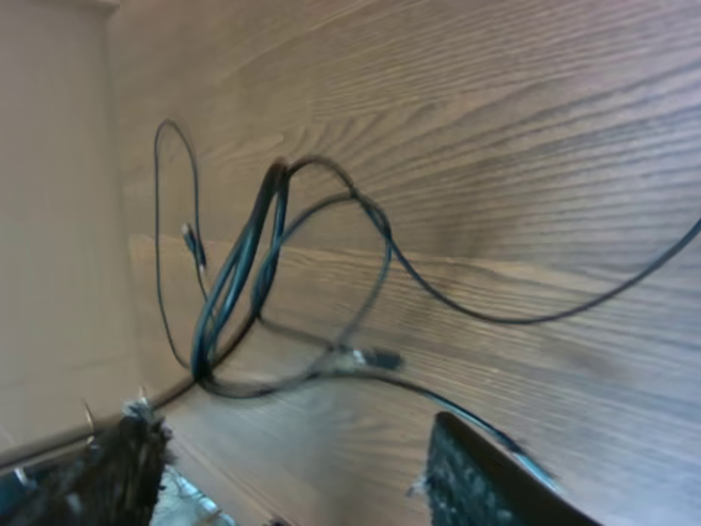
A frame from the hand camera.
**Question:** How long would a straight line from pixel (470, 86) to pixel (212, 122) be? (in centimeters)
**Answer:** Straight line: 35.9 centimetres.

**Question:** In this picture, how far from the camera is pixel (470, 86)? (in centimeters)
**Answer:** Approximately 35.2 centimetres.

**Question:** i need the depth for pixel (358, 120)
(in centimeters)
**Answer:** Maybe 42.6 centimetres.

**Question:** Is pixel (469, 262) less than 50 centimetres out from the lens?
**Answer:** Yes.

